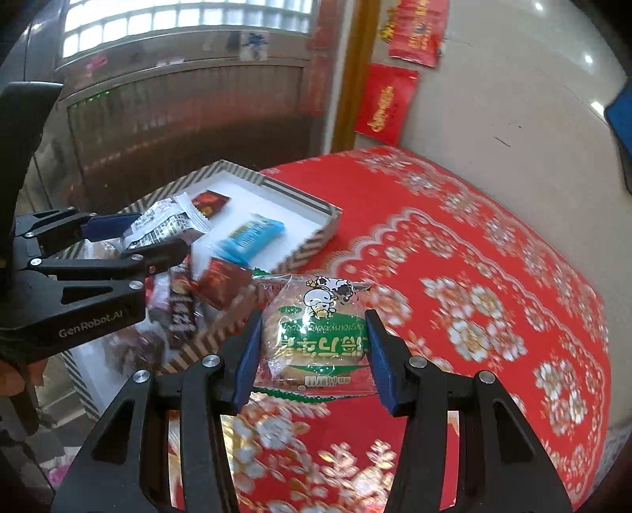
the box at pixel (300,201) distance to camera (inches) ... 12.2
nearer item, the spot at pixel (135,174) vs the floral red tablecloth at pixel (474,276) ... floral red tablecloth at pixel (474,276)
distance from the blue packet at pixel (253,235) to the box at pixel (300,201) (inches) ... 3.5
the cartoon cow at pixel (319,300) observed depth (inches) ... 4.3
